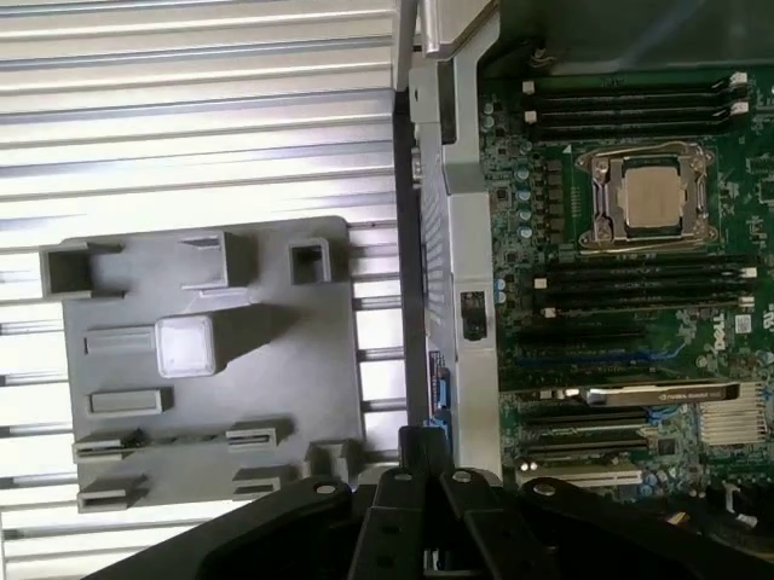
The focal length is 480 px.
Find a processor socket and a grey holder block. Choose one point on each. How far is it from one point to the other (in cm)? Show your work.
Processor socket: pixel (648, 187), depth: about 33.5 cm
Grey holder block: pixel (197, 343), depth: about 21.9 cm
Difference in the image plane: about 29.1 cm
Depth difference = 33.5 - 21.9 = 11.6 cm
Distance = sqrt(difference in the image plane^2 + depth difference^2) = sqrt(29.1^2 + 11.6^2) = 31.3 cm
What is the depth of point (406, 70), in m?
0.277
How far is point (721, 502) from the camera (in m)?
0.342
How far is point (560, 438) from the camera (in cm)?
34.4
